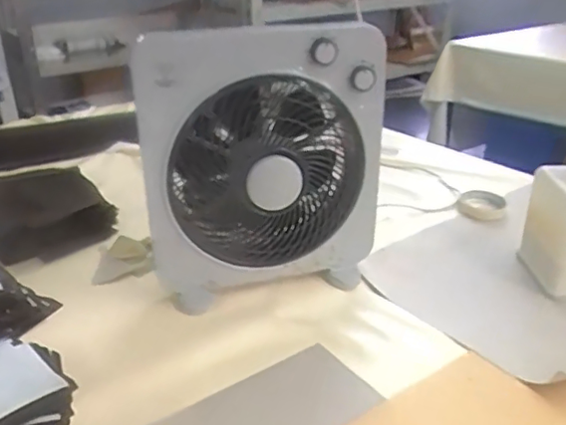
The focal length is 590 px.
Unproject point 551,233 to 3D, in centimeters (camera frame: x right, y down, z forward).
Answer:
(38.6, 3.0, 84.1)

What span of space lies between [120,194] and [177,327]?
2.207 feet

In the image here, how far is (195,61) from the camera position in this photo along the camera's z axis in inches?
27.54

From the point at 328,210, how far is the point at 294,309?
0.147 metres

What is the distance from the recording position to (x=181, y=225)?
0.777 meters

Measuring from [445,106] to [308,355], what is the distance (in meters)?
1.632

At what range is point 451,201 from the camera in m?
1.062

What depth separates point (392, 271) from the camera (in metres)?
0.948

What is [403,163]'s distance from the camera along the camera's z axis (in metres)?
1.257

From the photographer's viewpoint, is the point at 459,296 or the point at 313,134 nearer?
the point at 313,134

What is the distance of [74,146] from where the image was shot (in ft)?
5.042

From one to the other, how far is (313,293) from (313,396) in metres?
0.201

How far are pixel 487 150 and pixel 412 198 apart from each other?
1.309 m

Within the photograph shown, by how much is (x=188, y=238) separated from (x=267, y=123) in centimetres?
18.6

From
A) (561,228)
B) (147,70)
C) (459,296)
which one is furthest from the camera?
(459,296)

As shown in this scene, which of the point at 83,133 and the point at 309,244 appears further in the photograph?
the point at 83,133

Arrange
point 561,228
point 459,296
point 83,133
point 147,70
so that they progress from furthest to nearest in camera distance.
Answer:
point 83,133, point 459,296, point 561,228, point 147,70

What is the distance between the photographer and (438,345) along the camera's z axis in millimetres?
750

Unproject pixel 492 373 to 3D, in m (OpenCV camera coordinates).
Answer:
(0.249, 0.192, 0.694)

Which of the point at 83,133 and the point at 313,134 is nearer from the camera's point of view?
the point at 313,134

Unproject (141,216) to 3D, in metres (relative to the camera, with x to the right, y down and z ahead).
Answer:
(-0.333, 0.009, 1.373)

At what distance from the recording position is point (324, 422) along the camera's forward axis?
0.649 metres

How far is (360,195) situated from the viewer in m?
0.836
